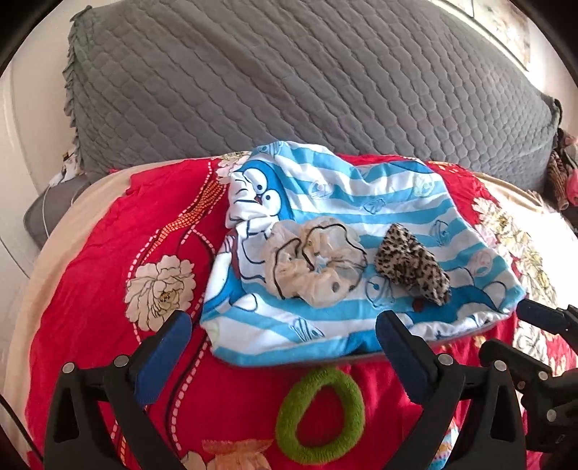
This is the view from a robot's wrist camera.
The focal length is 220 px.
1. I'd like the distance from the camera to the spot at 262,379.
In this image, the depth of the spot at 262,379 is roughly 166 mm.
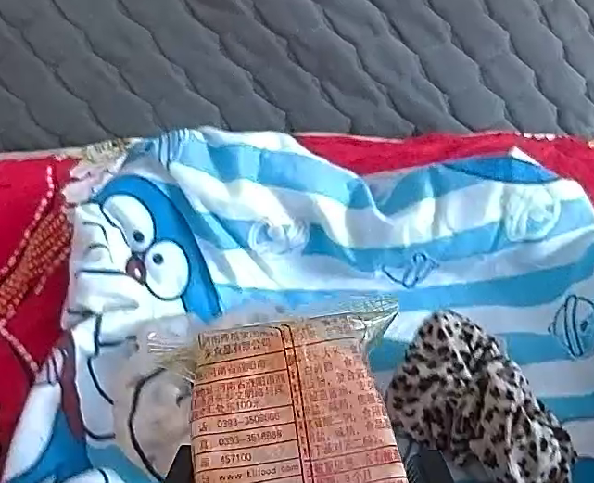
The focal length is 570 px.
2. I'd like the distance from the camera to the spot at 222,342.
In this image, the depth of the spot at 222,342 is roughly 114 mm.
